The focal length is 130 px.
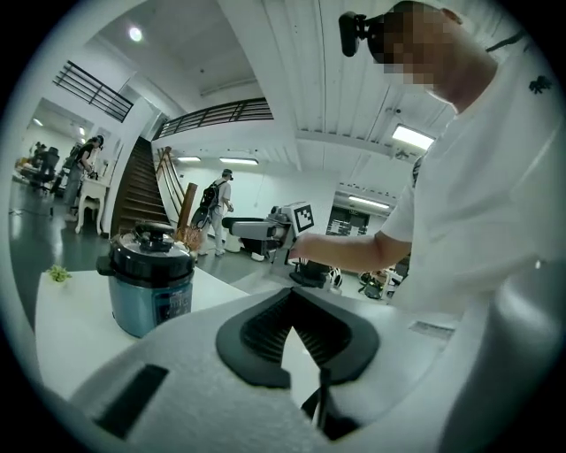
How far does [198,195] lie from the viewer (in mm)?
3863

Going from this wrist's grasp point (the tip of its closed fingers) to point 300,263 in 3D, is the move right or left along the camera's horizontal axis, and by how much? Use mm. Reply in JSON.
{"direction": "right", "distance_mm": 261}

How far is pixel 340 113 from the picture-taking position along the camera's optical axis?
4.999 feet

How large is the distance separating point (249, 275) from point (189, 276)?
6.851ft

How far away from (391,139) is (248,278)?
3323 mm

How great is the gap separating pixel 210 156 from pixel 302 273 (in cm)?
439.9

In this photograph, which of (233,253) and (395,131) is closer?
(395,131)

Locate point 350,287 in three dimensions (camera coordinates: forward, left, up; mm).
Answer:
(3372, -1810, -1757)

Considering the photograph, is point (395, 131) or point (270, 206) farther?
point (270, 206)

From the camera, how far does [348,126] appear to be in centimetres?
173.0

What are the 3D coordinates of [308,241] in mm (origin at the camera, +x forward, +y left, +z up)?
(320, -53, -39)

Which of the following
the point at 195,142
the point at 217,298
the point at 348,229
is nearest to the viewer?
the point at 217,298

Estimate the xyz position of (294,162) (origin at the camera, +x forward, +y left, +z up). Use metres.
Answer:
(3.348, -0.222, 1.668)

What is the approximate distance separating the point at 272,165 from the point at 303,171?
35.13 inches

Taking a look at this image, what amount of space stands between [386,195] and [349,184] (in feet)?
4.120

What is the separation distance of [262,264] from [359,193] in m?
3.454

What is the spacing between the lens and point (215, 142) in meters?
2.894

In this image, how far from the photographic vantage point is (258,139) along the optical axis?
2.586 m

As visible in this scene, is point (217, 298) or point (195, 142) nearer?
point (217, 298)

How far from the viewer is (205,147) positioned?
3.274 meters

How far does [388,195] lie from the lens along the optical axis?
136.02 inches

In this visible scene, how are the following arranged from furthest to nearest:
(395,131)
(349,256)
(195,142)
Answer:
(195,142)
(395,131)
(349,256)

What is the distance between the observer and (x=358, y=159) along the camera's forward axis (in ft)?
7.961

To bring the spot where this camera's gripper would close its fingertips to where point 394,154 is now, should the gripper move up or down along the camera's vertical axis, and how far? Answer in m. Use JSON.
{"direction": "up", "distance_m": 1.133}

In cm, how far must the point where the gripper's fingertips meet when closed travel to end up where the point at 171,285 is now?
31.6

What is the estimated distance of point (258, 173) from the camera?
3626mm

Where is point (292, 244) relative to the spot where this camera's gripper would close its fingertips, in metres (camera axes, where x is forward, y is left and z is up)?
(0.174, -0.004, 0.011)
